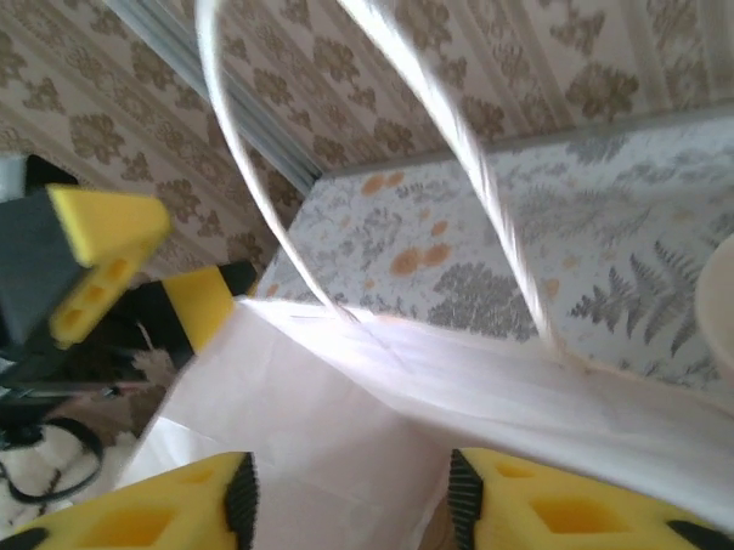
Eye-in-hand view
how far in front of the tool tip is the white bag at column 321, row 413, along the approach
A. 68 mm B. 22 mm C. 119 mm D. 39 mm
C

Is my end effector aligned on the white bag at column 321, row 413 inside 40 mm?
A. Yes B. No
B

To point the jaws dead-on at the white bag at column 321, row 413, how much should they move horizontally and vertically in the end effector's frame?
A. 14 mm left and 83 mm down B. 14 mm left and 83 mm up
A

